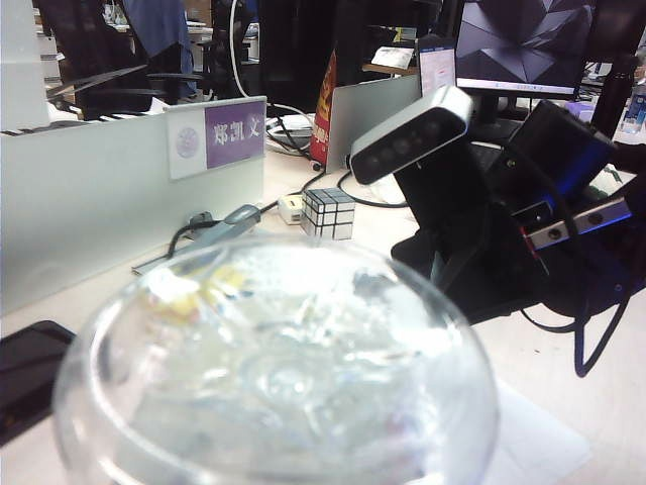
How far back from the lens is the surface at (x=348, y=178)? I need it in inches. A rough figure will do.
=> 35
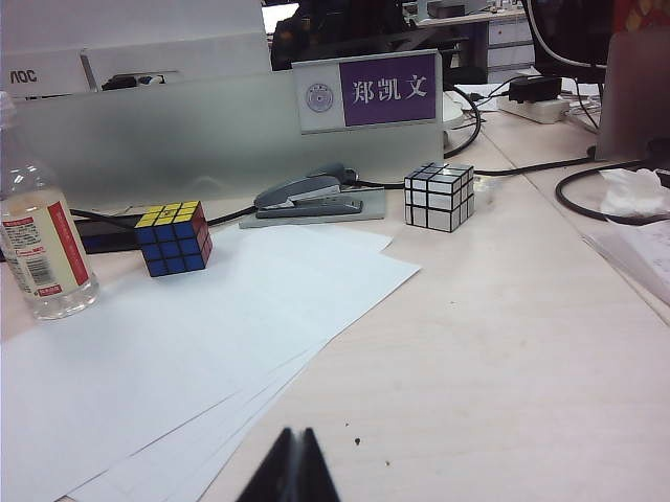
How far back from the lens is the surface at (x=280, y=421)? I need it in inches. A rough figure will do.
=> 12
